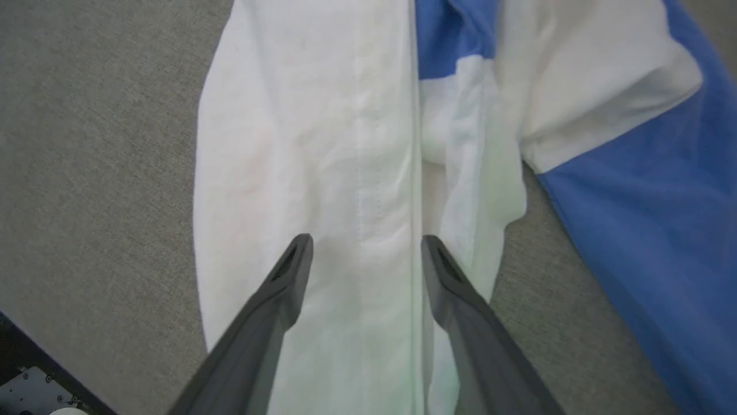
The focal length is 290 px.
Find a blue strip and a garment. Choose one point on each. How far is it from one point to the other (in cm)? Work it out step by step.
Blue strip: pixel (643, 193), depth: about 12.1 cm
Garment: pixel (382, 102), depth: about 11.3 cm
Offset in the image plane: about 12.2 cm
Depth offset = 12.1 - 11.3 = 0.8 cm
Straight-line distance = sqrt(offset in the image plane^2 + depth offset^2) = sqrt(12.2^2 + 0.8^2) = 12.2 cm
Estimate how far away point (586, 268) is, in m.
0.129
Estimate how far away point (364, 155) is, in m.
0.115
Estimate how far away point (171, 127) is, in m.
0.145
